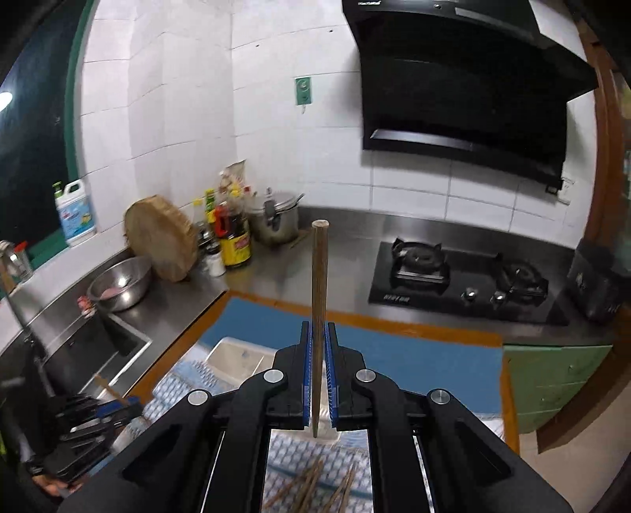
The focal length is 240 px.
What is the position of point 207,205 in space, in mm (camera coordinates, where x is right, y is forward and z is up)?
(-415, 857, 245)

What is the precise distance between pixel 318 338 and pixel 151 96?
102.1 cm

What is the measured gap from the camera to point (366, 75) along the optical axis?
66.1 centimetres

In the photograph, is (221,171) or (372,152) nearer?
(372,152)

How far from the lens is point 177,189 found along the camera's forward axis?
2.549 feet

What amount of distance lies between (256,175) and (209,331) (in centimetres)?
82.3

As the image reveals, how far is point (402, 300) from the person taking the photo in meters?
0.664

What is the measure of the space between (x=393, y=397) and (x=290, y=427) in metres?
0.035

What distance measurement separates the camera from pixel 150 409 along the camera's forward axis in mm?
341

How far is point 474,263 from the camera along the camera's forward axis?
2.688 feet

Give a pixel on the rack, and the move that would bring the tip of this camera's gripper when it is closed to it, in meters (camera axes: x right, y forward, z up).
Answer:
[236,357], offset (-0.121, 0.214, -0.100)

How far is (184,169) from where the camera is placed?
0.786m

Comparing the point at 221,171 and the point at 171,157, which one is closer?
the point at 171,157

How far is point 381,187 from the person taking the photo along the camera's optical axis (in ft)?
3.103

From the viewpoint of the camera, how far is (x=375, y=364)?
1.453 feet

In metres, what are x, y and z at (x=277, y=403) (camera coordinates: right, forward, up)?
(-0.012, 0.070, -0.044)

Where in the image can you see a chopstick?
(318, 284)

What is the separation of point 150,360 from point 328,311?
19.03 inches

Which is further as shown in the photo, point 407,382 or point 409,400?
point 407,382
